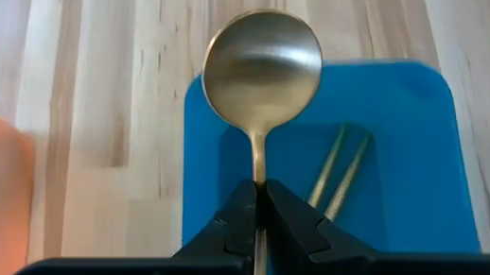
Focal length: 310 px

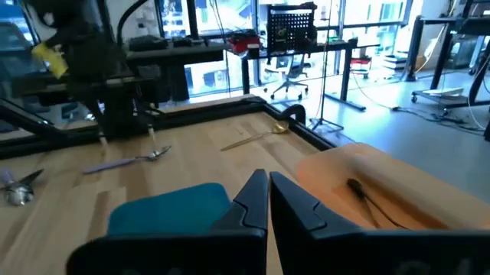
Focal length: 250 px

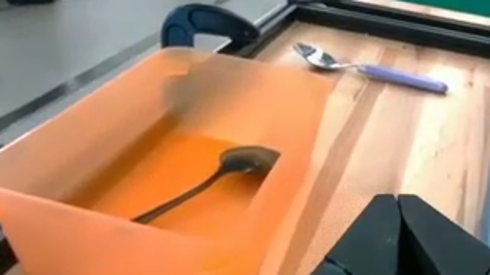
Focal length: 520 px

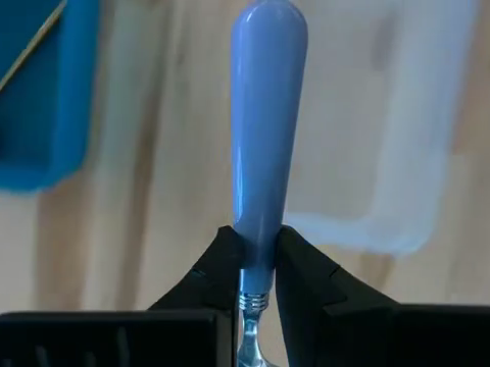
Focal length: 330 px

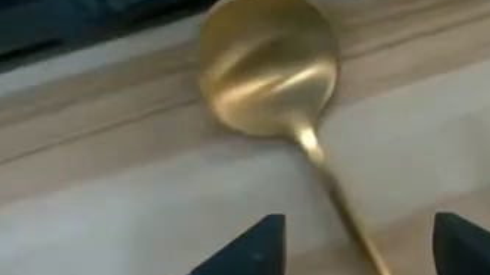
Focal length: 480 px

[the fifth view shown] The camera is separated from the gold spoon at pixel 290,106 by one hundred forty-seven millimetres.
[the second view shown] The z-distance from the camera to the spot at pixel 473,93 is two thousand seven hundred sixty-eight millimetres.
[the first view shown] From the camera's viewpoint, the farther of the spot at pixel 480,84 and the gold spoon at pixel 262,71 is the spot at pixel 480,84.
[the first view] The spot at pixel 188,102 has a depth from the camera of one hundred forty-five millimetres.
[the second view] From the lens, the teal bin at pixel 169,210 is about two hundred ninety-six millimetres away.
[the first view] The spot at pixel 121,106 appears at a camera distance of two hundred eighteen millimetres.
